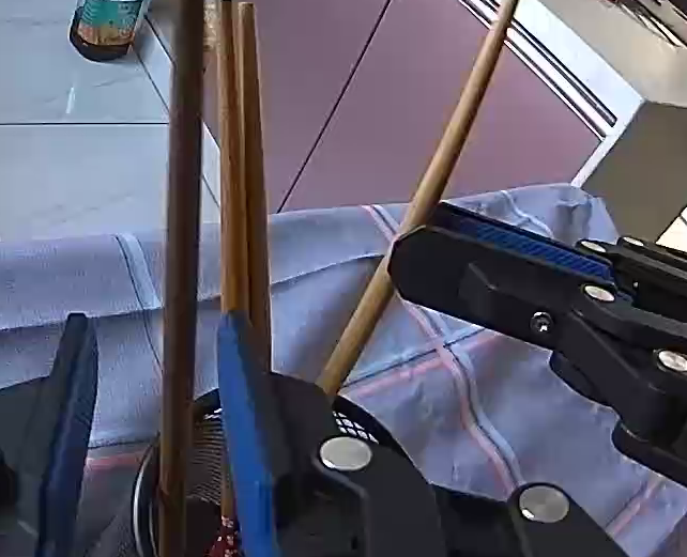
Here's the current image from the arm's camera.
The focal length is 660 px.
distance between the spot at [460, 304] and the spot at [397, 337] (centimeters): 22.1
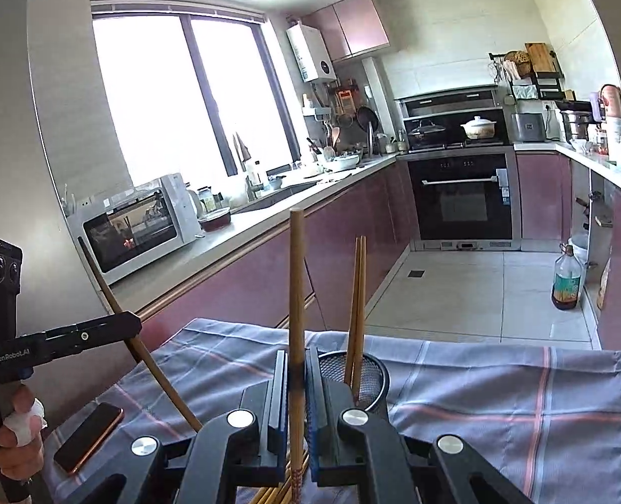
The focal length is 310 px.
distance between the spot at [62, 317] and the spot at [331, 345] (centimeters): 50.5
